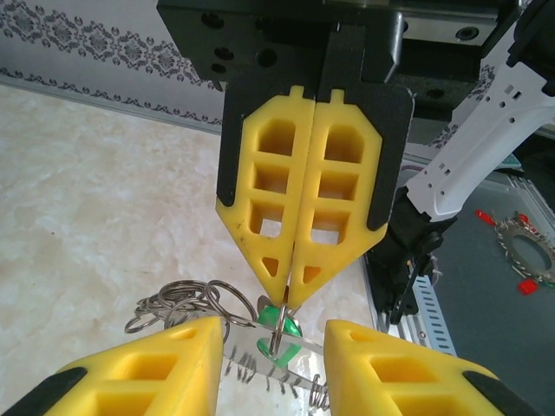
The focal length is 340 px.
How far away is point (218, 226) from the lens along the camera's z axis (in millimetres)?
517

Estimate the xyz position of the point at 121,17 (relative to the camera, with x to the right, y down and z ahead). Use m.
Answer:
(-0.257, -0.331, 0.578)

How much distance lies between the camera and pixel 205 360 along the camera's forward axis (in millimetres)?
72

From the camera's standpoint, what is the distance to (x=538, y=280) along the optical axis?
65.0cm

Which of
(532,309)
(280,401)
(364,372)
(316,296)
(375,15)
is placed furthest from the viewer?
(532,309)

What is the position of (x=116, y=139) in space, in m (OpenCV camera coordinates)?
(-0.260, -0.119, 0.568)

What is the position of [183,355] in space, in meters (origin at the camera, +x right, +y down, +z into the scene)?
(-0.018, 0.030, 0.070)

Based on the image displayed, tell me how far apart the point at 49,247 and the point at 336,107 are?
1.460 ft

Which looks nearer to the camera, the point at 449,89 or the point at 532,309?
the point at 449,89

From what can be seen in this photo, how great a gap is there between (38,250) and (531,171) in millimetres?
1159

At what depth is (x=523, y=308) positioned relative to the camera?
0.60m

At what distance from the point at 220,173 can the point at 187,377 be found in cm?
5.7

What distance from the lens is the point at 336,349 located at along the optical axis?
0.08 meters

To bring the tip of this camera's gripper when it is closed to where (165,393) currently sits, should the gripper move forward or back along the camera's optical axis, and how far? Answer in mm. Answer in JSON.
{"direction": "back", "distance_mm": 37}

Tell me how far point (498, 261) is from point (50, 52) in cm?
93.5

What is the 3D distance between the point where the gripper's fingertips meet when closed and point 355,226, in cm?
3.8

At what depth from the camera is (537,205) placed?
32.80 inches

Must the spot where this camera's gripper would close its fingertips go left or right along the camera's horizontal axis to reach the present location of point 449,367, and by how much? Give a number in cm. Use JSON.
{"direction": "right", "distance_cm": 3.3}

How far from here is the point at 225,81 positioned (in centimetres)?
13.2

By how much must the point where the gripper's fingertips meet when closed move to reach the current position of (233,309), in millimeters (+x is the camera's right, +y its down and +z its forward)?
(-50, 93, 346)

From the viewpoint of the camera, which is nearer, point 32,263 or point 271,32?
point 271,32

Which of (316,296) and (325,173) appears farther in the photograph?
(316,296)

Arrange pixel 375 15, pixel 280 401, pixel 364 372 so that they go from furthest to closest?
pixel 280 401
pixel 375 15
pixel 364 372

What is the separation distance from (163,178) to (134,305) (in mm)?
218

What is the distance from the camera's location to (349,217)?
0.10m

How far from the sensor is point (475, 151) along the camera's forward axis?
0.39 m

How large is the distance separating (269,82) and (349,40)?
0.95 inches
